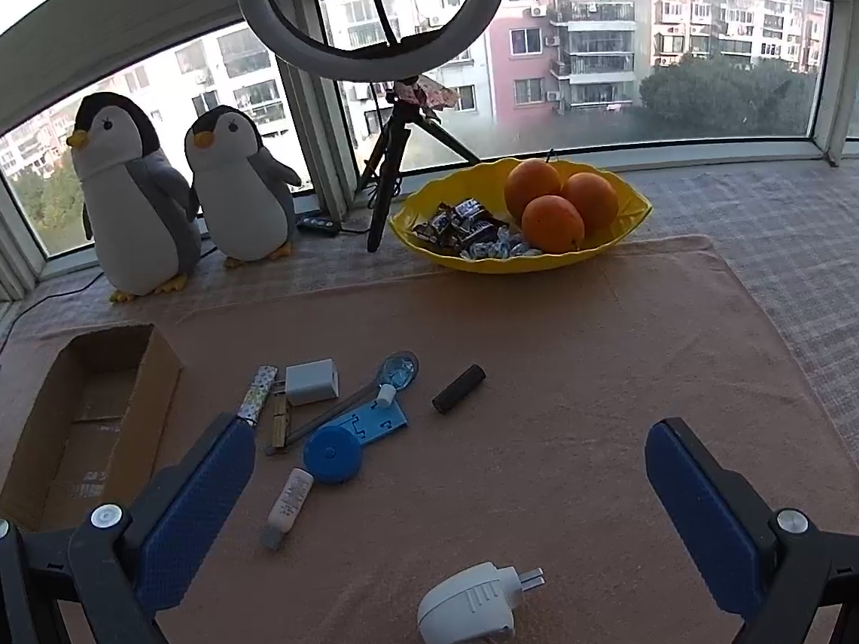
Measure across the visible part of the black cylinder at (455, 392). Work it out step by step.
Actual size: about 5.5 cm
Edge pixels: (436, 409), (483, 369)
Apparent size = sqrt((483 - 436)^2 + (409 - 369)^2) = 62 px
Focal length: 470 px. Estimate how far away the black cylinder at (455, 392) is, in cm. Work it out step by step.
Distance = focal length * actual size / apparent size = 470 * 5.5 / 62 = 41.7 cm
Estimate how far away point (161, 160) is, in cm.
54.7
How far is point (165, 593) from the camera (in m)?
0.060
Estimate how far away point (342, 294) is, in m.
0.531
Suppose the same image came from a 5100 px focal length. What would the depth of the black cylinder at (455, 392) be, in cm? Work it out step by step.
Distance = focal length * actual size / apparent size = 5100 * 5.5 / 62 = 452.4 cm
